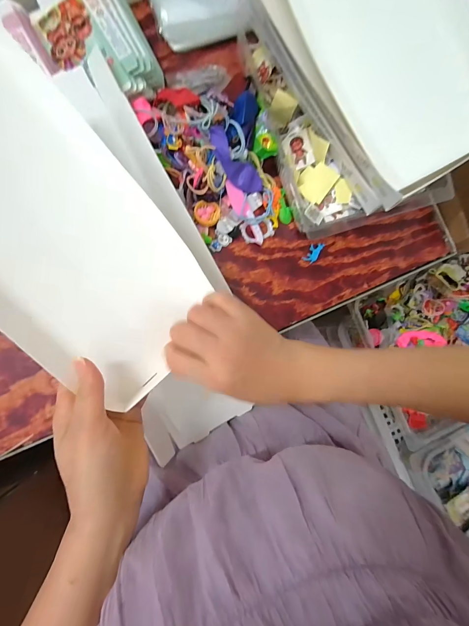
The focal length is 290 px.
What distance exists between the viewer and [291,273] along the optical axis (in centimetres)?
40.3

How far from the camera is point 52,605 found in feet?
0.744

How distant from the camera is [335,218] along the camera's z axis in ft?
1.208

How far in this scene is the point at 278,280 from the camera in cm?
40.1

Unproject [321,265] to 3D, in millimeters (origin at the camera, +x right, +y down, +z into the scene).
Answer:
(121, -66, 408)

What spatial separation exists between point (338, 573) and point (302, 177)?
0.374 metres

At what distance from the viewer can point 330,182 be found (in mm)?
359

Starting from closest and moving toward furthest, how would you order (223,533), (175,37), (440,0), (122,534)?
(223,533) < (122,534) < (440,0) < (175,37)

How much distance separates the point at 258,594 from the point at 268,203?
0.384 m

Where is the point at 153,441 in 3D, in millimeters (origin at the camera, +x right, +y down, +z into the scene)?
(-97, 153, 351)

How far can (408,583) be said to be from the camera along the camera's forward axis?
0.164 m

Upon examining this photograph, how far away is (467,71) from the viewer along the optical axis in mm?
302

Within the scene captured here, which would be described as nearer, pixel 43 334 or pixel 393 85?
pixel 43 334

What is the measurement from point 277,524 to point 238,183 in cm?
36.0

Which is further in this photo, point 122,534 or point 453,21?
point 453,21

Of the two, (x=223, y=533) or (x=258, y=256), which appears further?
(x=258, y=256)

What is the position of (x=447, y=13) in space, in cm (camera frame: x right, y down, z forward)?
(21.6, -30.3, 29.8)

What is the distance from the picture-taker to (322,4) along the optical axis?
0.344 meters

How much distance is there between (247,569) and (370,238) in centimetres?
40.4

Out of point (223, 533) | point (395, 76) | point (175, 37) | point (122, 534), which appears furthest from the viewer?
point (175, 37)

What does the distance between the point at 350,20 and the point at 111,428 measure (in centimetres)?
50.3

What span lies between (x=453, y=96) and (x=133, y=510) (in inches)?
20.19

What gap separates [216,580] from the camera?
0.188 metres
